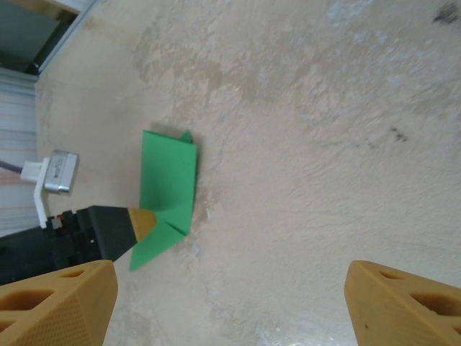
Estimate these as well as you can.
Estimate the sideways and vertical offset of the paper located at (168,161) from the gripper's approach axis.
7.2 cm to the left and 6.3 cm down
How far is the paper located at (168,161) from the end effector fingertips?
24.3 cm
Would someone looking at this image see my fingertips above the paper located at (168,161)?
no
